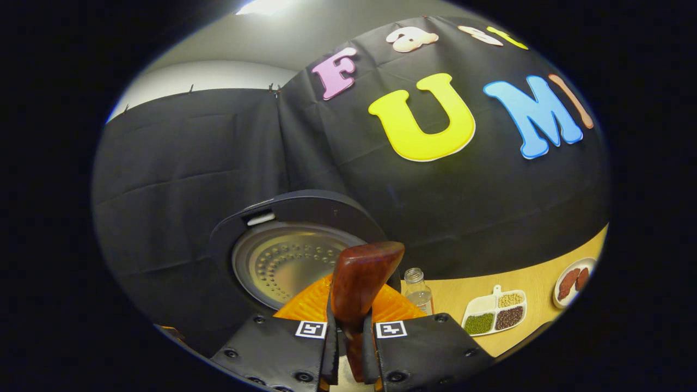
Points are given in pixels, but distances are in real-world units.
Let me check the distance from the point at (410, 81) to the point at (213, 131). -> 90 cm
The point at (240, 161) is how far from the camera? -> 67 cm
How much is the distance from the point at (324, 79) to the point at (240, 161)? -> 56 cm
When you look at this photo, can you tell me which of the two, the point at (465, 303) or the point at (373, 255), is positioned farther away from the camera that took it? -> the point at (465, 303)
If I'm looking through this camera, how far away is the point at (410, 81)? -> 39 cm
